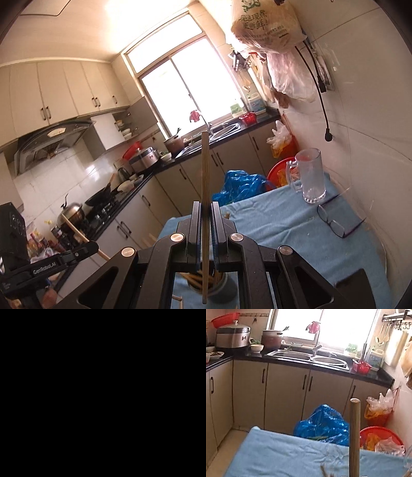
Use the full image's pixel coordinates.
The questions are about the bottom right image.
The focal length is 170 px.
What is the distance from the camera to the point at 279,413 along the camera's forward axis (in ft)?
5.284

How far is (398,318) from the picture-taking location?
125.1 centimetres

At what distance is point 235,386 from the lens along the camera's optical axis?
5.130ft

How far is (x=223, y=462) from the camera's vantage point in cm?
131.0

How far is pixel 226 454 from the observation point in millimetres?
1400

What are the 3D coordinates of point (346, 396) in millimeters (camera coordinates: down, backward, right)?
(30, -1480, 324)

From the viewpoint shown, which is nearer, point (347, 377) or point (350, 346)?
point (347, 377)

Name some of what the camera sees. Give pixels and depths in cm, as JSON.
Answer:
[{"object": "blue bag", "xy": [325, 427], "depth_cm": 93.4}]

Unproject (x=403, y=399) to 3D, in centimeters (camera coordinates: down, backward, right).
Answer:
(2.7, -111.0, 67.5)

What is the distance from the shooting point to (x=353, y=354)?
6.210 ft

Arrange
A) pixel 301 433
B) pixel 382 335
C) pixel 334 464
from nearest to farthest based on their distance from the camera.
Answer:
pixel 334 464 < pixel 301 433 < pixel 382 335

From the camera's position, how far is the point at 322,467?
1.524 feet

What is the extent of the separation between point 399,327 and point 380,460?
1.421 metres

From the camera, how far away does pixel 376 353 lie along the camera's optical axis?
170.9cm

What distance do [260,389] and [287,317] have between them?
36.98 inches

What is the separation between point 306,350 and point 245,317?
866 mm

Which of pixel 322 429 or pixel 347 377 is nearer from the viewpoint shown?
pixel 322 429

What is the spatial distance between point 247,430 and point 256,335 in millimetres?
1062
